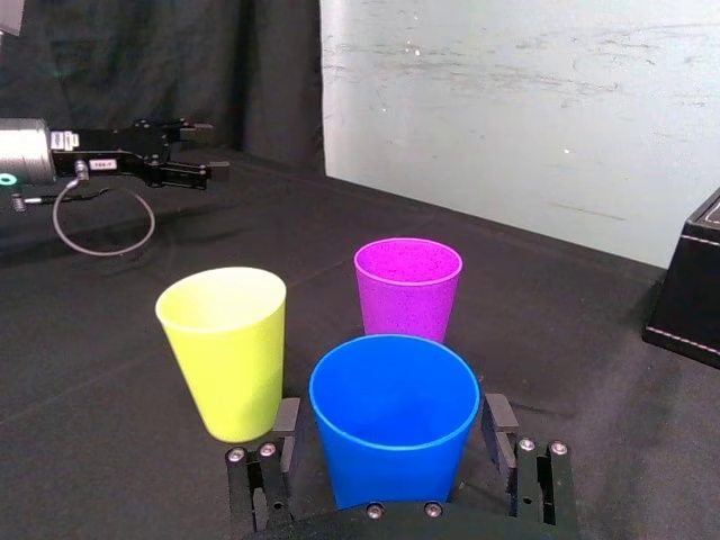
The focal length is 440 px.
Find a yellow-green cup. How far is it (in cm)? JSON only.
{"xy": [221, 315], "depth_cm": 25.3}
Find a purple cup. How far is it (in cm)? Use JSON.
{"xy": [413, 284], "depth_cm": 24.1}
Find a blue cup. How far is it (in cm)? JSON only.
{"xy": [394, 398], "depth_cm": 20.6}
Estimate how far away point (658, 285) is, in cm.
40.1
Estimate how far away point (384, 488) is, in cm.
15.1
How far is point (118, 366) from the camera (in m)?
0.300
